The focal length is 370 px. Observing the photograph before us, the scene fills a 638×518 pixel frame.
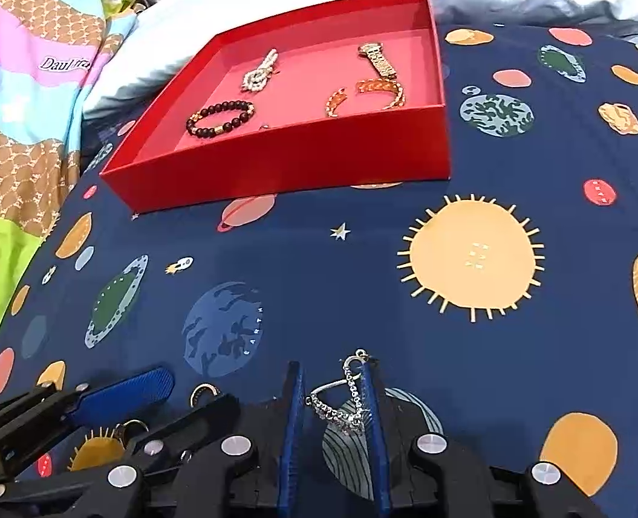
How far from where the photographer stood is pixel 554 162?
18.3 centimetres

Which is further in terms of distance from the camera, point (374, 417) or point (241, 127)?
point (241, 127)

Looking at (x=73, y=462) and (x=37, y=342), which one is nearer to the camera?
(x=73, y=462)

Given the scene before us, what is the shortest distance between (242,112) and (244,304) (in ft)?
0.62

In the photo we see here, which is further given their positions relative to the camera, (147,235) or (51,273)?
(51,273)

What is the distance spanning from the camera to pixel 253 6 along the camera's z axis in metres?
0.44

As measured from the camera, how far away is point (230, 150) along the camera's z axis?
206 mm

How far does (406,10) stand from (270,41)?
0.15m

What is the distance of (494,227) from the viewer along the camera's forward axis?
0.17 meters

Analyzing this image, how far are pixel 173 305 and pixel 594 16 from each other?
0.51 meters

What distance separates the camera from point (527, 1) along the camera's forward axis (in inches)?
11.38

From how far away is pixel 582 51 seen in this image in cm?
24.6

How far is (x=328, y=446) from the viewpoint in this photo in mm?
140

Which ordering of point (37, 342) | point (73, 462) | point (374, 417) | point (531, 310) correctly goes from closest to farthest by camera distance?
point (374, 417) < point (531, 310) < point (73, 462) < point (37, 342)

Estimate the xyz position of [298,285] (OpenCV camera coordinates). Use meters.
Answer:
(-0.010, 0.013, 0.190)

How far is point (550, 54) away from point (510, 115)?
0.394 feet

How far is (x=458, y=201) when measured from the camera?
0.19 m

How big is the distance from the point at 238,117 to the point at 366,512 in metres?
0.30

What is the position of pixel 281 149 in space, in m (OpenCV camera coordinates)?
(-0.021, -0.061, 0.201)

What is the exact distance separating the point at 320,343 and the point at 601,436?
0.428 feet

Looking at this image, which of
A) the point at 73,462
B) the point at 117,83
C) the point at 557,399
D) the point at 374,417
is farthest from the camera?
the point at 117,83

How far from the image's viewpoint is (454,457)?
0.07 m

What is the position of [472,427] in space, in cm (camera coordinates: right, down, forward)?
(5.9, 6.4, 12.6)
